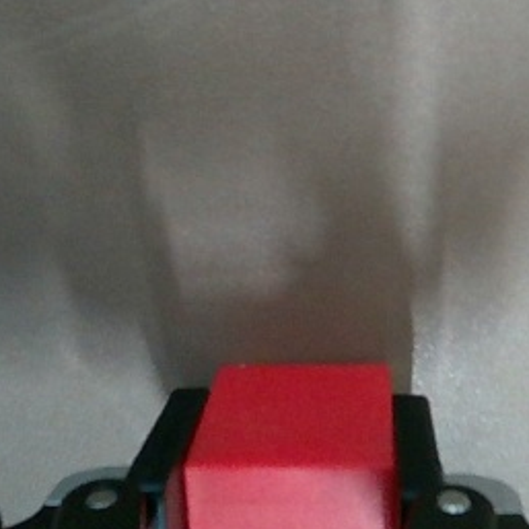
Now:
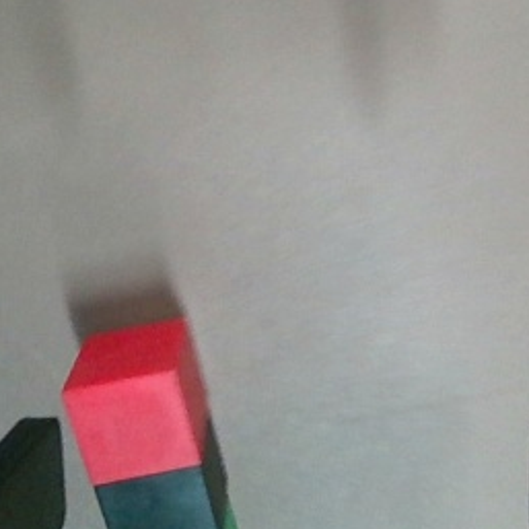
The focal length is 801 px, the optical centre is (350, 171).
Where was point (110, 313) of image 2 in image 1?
[223, 326]
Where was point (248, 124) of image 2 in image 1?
[515, 19]
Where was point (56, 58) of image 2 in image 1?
out of view
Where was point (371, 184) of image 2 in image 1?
out of view
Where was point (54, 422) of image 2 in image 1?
on the gripper
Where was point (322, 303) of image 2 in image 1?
out of view
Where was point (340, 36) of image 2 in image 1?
out of view
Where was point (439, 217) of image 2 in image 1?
out of view
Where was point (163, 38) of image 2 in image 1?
out of view
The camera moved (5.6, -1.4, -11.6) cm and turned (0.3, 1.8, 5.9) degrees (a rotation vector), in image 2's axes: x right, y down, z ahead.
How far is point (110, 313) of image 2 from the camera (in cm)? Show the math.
Match in image 1: (223, 326)
Lens distortion: small
Without the rotation = (223, 326) rotated by (-0.3, -1.8, -5.9) degrees = (214, 345)
Parallax in x = 214 - 110 = 104 px
Pixels from centre = 214 - 350 = -136 px
Depth = (focal length * move right - pixels from centre * move ahead) / parallax = (801 * 5.6 - (-136) * (-11.6)) / 104 = (4485.6 - 1577.6) / 104 = 2908 / 104 = 28.0 cm
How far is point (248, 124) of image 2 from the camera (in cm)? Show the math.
Match in image 1: (515, 19)
Lens distortion: small
Without the rotation = (515, 19) rotated by (-0.3, -1.8, -5.9) degrees = (473, 9)
Parallax in x = 473 - 248 = 225 px
Pixels from centre = 473 - 350 = 123 px
Depth = (focal length * move right - pixels from centre * move ahead) / parallax = (801 * 5.6 - 123 * (-11.6)) / 225 = (4485.6 - (-1426.8)) / 225 = 5912.4 / 225 = 26.3 cm
